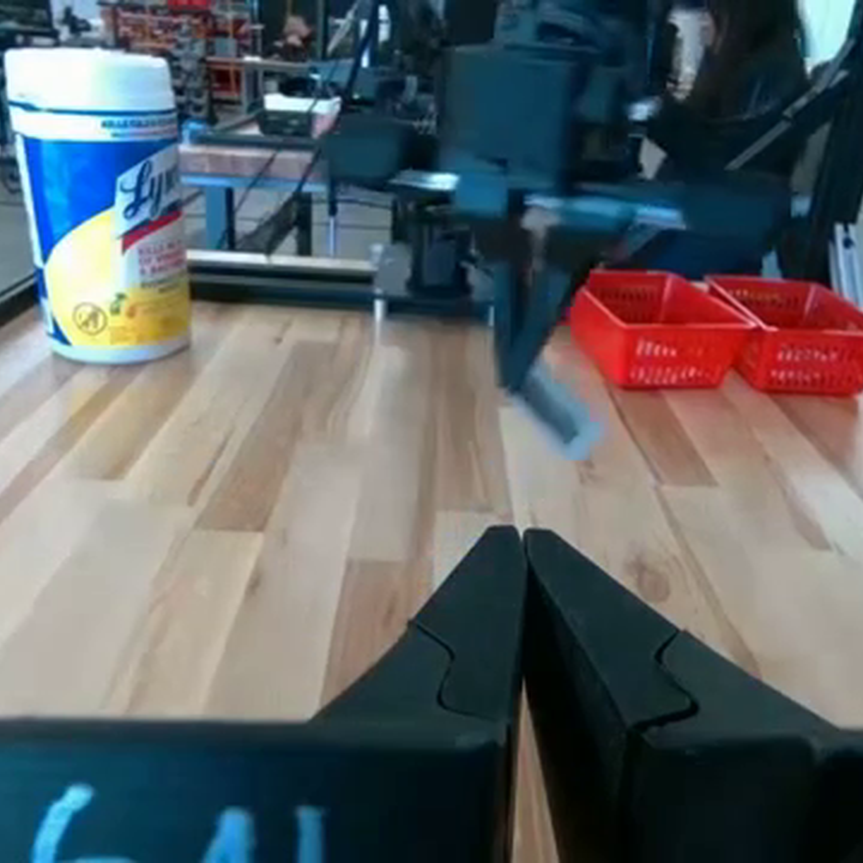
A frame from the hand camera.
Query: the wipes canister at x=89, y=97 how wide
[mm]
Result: Best guess: 103 millimetres.
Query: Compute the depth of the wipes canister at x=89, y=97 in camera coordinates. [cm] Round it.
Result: It's roughly 50 centimetres from the lens.
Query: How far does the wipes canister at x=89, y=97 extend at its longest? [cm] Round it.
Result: Roughly 21 centimetres.
